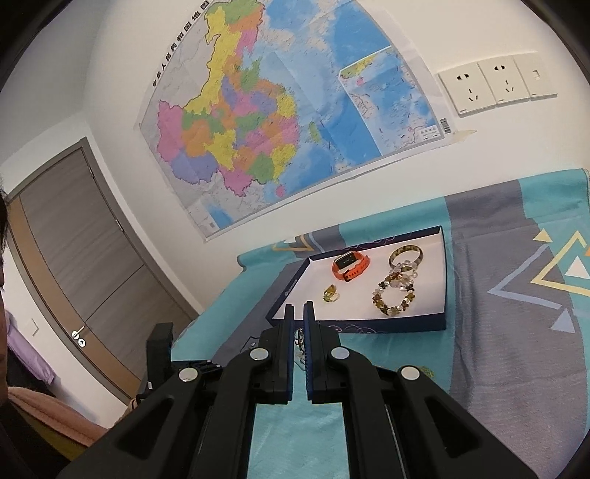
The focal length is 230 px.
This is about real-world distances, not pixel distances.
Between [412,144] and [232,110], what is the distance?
1.422ft

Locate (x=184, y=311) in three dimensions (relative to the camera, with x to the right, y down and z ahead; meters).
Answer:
(-0.827, 0.422, 1.485)

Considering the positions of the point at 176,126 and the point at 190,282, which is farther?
the point at 190,282

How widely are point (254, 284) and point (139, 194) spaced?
1000 millimetres

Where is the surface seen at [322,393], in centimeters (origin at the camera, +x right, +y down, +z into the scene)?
(0.9, 4.6, 6.4)

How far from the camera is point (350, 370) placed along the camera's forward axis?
2.61 inches

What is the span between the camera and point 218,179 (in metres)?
0.654

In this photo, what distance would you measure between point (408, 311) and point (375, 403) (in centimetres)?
25.3

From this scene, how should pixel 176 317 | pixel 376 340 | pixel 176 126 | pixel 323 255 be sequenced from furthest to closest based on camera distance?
1. pixel 176 317
2. pixel 176 126
3. pixel 323 255
4. pixel 376 340

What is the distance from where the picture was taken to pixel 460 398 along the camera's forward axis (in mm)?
136

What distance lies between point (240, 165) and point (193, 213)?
0.395m

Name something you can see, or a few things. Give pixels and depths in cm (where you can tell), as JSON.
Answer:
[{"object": "shallow dark blue box", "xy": [369, 326], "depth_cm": 26.8}, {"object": "thin multicoloured chain", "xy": [301, 341]}]

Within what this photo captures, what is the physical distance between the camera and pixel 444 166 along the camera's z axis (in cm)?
33.4

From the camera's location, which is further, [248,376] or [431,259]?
[431,259]

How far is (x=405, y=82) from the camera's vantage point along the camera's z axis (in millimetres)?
276

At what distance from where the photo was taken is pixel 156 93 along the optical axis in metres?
0.532

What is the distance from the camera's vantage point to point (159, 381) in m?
0.217

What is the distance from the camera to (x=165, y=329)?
255 mm
